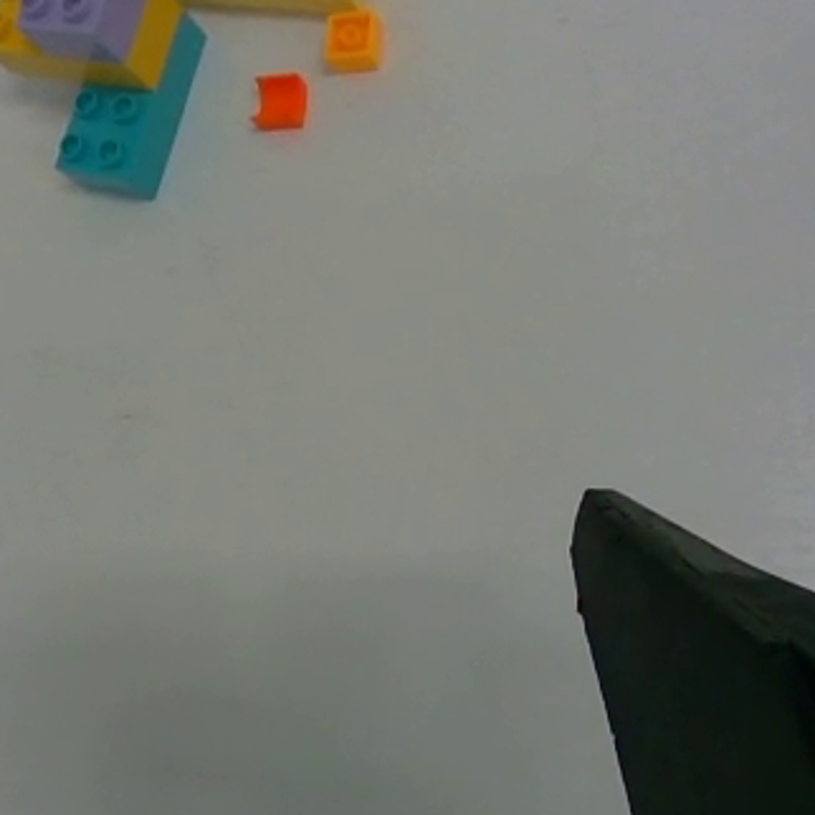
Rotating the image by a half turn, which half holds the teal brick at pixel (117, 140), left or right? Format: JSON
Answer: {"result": "right"}
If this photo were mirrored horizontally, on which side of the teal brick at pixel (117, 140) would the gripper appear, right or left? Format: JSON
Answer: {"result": "left"}
